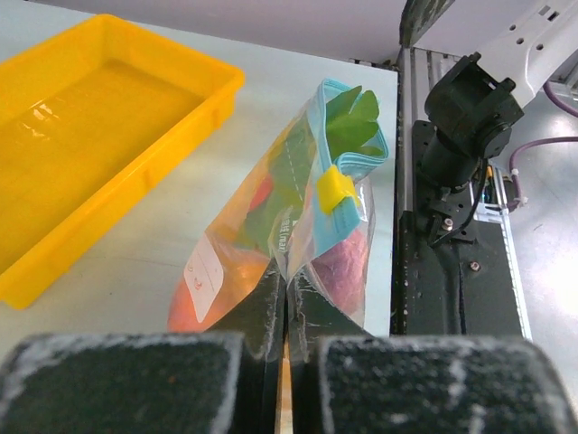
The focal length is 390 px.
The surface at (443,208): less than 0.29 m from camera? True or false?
False
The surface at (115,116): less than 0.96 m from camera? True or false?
True
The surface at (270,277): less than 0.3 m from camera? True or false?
True
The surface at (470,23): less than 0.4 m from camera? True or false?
False
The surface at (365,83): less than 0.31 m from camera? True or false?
False
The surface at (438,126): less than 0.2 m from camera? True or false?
False
